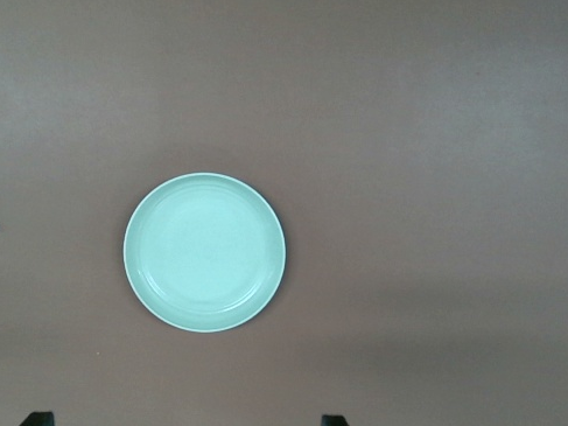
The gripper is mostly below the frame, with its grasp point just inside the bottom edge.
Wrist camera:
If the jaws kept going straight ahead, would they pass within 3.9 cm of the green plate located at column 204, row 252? yes
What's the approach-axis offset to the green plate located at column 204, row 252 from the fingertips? ~16.3 in
